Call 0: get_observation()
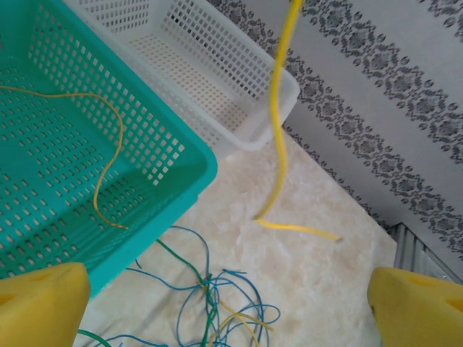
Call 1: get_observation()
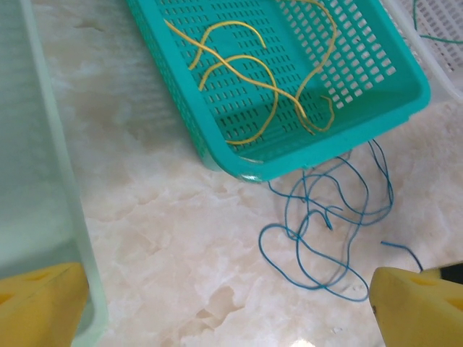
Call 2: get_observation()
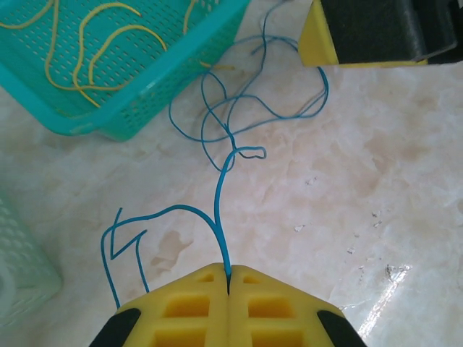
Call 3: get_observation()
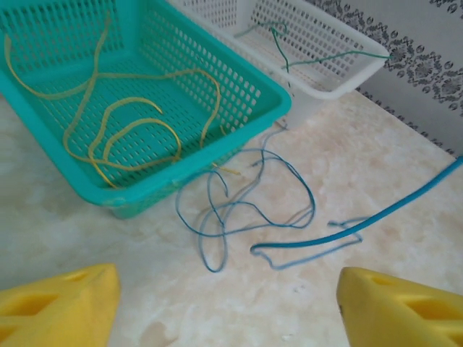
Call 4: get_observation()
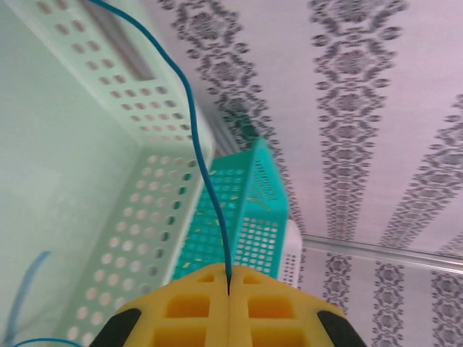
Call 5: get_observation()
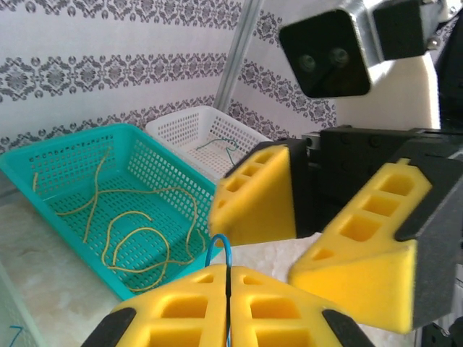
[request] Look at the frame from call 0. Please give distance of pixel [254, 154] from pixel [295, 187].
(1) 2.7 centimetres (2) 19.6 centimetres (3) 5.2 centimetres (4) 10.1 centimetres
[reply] (4)
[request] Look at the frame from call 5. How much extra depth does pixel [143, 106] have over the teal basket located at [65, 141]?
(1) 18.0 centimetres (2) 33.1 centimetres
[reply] (1)
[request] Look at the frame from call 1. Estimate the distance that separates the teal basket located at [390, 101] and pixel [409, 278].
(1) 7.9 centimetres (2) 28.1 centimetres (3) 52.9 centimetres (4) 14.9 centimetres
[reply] (2)
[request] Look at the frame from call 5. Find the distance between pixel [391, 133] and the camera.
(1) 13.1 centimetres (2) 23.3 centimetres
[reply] (1)
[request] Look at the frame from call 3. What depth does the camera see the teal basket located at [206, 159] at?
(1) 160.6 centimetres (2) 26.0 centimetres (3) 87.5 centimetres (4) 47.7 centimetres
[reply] (2)
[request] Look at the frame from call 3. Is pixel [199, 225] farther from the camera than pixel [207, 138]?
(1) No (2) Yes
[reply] (1)
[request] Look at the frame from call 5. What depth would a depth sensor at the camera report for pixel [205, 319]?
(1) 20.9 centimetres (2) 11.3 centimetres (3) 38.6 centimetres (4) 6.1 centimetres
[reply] (4)
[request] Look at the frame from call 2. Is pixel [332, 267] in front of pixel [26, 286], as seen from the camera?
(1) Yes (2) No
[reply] (2)
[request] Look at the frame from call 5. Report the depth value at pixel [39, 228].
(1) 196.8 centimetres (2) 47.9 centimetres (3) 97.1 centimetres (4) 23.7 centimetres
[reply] (2)
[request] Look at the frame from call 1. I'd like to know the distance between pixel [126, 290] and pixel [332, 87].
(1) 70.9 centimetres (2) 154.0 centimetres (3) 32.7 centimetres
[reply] (3)
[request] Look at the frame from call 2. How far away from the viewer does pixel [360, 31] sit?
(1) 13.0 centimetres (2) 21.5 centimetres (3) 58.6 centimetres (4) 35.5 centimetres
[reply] (1)
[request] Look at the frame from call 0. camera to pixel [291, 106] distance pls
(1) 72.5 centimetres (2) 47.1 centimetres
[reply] (2)
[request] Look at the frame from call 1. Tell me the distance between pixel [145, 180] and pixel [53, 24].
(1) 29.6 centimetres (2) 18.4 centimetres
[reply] (2)
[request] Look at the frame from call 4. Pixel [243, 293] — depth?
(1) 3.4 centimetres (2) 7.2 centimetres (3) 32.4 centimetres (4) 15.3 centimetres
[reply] (2)
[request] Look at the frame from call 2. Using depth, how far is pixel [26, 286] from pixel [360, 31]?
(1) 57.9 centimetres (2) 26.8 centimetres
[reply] (2)
